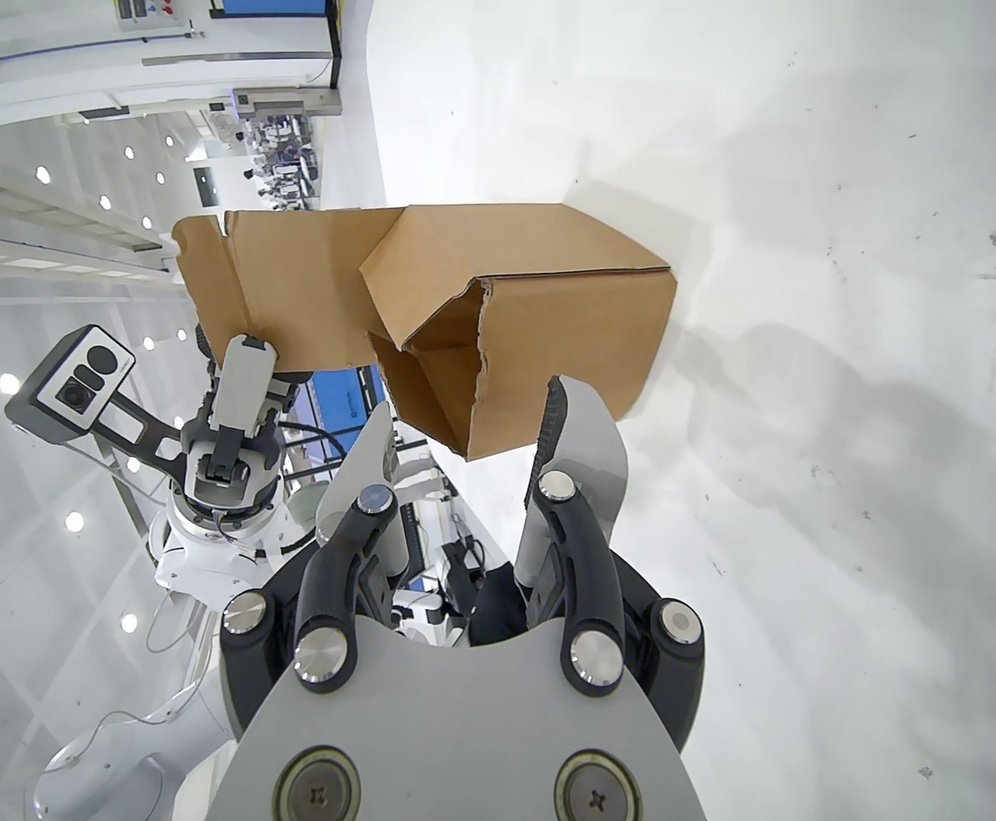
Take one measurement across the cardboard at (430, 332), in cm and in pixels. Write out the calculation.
True span ≈ 20.1 cm
Edge pixels: (208, 336), (663, 328)
Span in pixels = sqrt((663 - 208)^2 + (336 - 328)^2) = 455 px
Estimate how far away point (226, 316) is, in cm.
17.0
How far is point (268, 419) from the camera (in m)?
0.222
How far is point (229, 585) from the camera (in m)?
0.295
